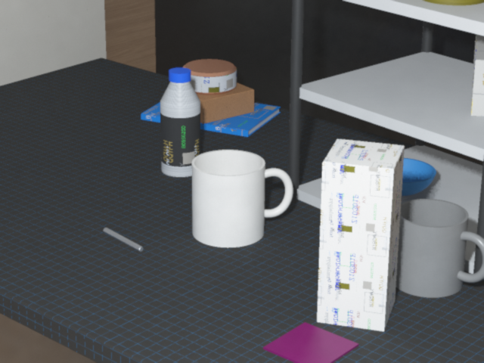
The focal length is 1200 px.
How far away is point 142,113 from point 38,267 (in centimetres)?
53.3

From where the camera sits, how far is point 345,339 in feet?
4.083

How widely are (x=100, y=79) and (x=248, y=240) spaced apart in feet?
2.349

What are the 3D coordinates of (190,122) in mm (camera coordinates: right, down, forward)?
(-71, -81, 1638)

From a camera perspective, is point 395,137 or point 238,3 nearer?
point 395,137

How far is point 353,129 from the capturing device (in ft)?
6.073

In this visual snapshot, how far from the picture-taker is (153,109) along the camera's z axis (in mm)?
1905

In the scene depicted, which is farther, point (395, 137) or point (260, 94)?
point (260, 94)

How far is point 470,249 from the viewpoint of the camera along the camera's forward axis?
142.2 cm

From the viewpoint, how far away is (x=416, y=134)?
140.5cm

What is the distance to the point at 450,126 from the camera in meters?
1.402

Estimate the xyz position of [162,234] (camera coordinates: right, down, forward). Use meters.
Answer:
(-0.099, 0.065, 1.488)

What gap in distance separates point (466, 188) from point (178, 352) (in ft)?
1.793

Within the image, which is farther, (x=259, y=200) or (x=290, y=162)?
(x=290, y=162)

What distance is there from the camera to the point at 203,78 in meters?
1.839

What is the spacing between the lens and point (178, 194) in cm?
160.6

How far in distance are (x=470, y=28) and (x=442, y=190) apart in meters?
0.336

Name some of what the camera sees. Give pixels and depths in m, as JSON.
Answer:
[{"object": "bottle", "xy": [179, 125], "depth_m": 1.636}]
